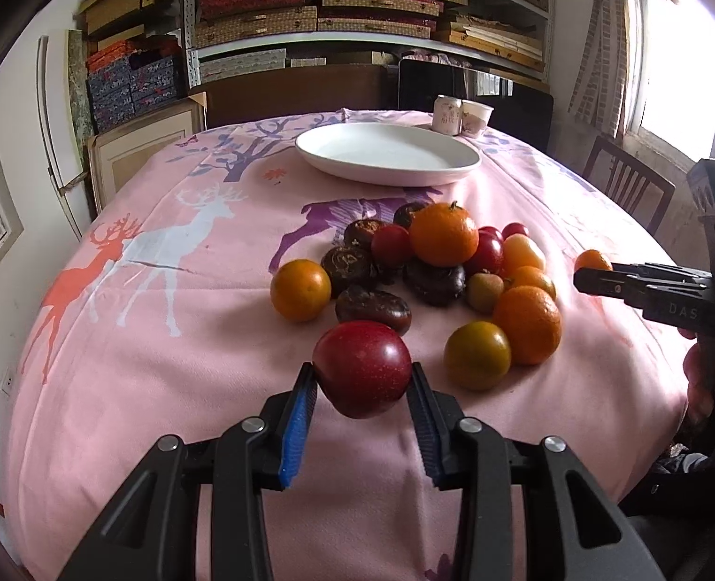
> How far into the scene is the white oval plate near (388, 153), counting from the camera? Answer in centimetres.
41.1
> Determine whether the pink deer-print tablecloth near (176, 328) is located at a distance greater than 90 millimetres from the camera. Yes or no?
yes
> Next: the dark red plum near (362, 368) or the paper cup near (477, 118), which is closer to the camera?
dark red plum
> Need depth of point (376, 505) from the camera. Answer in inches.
3.9
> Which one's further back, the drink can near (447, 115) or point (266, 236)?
drink can near (447, 115)
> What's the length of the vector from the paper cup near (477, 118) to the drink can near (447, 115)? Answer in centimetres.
7.1
